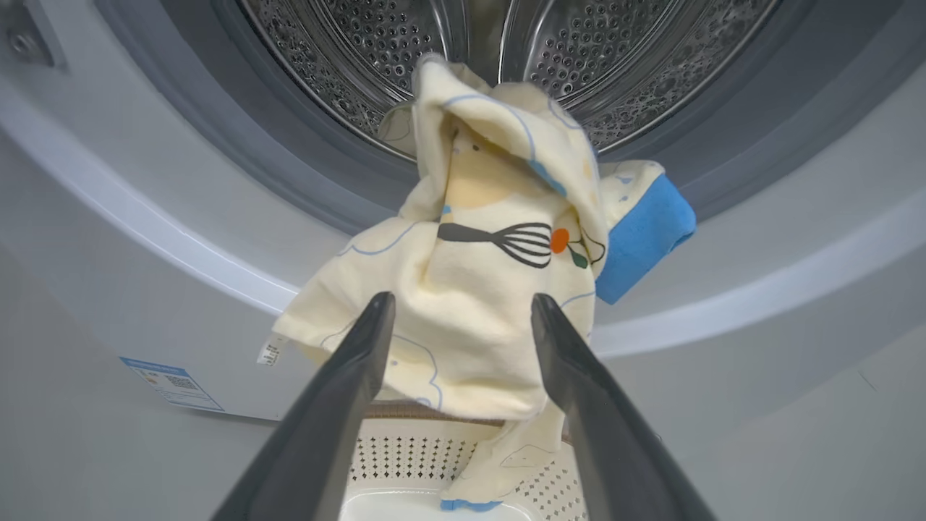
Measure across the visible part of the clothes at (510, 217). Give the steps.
Real span ≈ 15.3 cm
Opposite edges: (398, 397), (573, 118)
Span in the image = √((573 - 398)² + (397 - 118)²) = 329 px
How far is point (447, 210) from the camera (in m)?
0.143
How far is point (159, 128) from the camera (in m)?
0.155
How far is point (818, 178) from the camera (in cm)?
16.4
